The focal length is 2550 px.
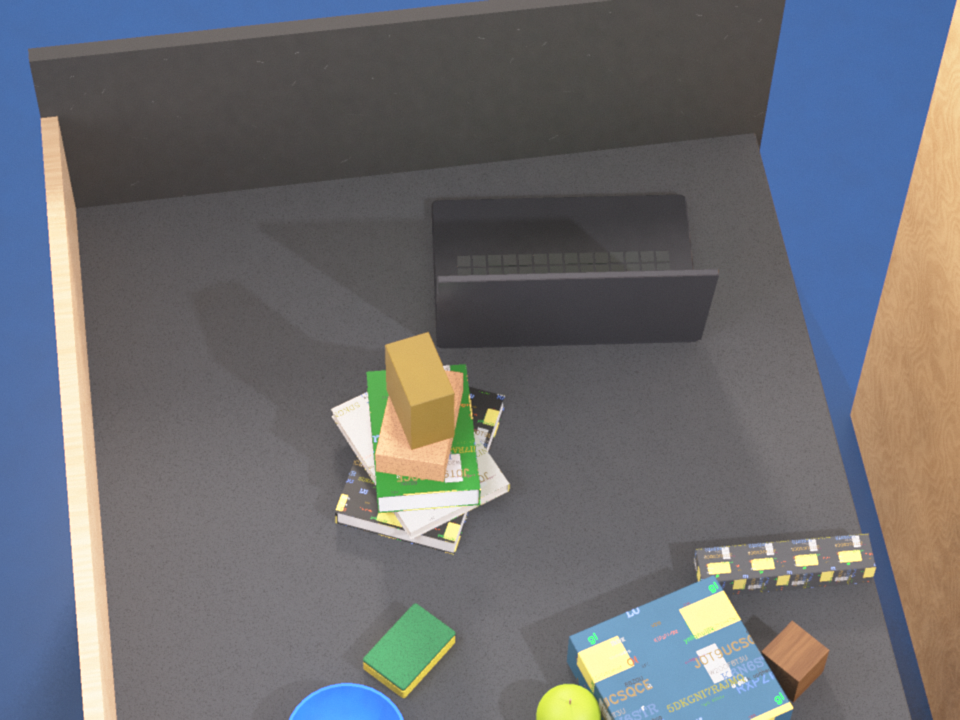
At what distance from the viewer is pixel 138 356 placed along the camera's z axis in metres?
3.090

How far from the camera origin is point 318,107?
3.116m

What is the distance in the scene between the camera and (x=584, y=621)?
290.1 cm

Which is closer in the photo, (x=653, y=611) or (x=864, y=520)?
(x=653, y=611)

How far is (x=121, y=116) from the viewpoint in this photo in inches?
121.02

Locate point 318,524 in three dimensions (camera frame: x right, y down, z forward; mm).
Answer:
(-188, 191, 2966)

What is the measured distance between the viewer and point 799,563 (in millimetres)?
2903

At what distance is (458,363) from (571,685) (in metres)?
0.477

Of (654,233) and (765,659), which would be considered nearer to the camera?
(765,659)

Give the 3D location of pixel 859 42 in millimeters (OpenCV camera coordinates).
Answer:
(653, -547, 4388)

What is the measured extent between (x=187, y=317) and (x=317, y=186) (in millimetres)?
253

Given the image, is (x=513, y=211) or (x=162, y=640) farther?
(x=513, y=211)

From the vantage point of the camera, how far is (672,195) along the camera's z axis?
322.1 cm

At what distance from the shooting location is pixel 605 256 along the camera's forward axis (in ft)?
10.387

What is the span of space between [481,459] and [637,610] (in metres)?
0.270

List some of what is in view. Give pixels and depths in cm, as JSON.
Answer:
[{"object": "sponge", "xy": [409, 650], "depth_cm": 285.0}, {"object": "cube", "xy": [795, 660], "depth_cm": 281.9}]

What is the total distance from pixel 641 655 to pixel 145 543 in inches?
23.34

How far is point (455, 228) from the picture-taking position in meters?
3.187
